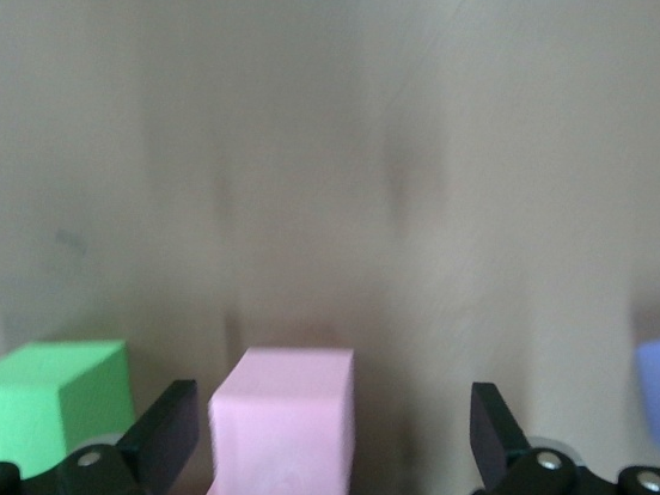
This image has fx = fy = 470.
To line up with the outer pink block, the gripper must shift left.
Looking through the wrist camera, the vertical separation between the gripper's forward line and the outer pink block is 1.2in down.
